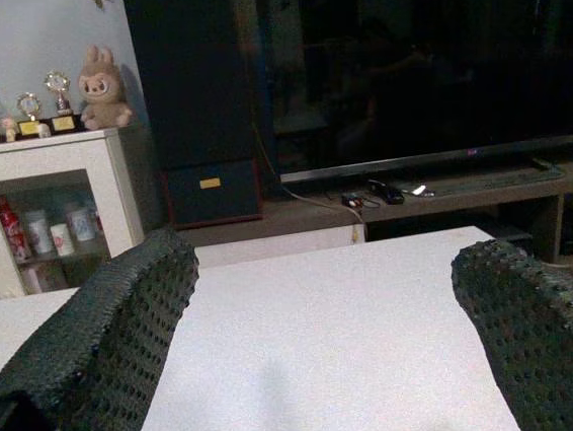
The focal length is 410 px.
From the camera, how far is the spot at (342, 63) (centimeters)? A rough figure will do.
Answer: It's about 105 cm away.
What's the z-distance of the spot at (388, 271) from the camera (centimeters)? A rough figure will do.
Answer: About 44 cm from the camera.
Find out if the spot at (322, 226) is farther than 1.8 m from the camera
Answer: no
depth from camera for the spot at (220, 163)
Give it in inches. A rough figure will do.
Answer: That's 39 in.
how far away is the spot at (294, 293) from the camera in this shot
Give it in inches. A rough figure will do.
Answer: Approximately 16 in.
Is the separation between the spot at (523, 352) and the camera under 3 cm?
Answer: no
